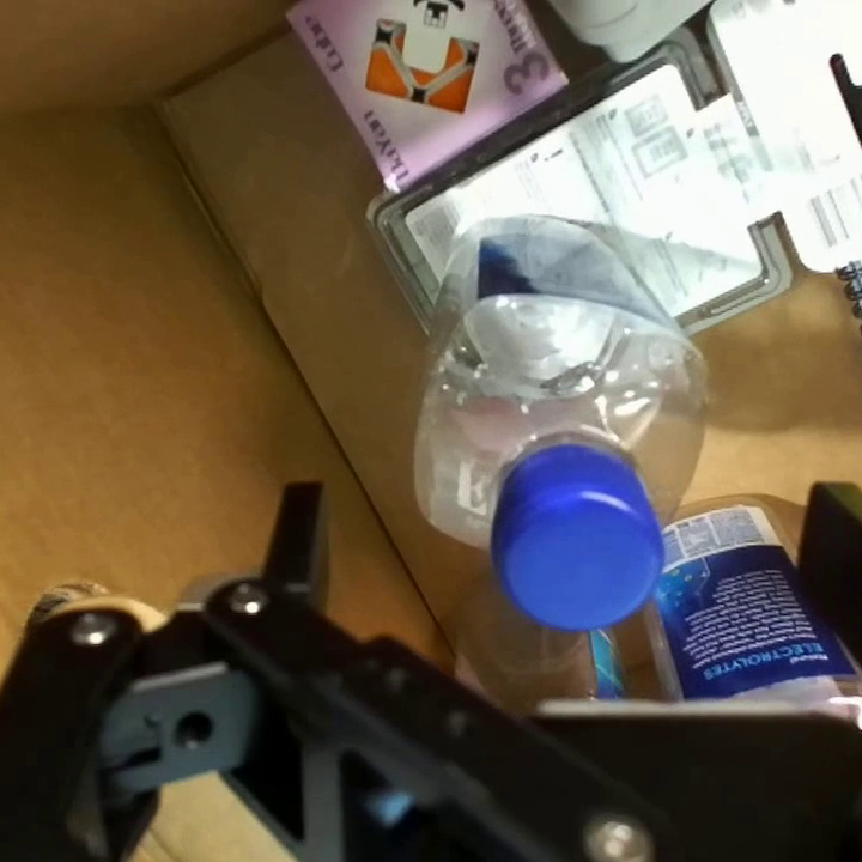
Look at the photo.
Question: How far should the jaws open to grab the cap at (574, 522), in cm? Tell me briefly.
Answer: 2.9 centimetres

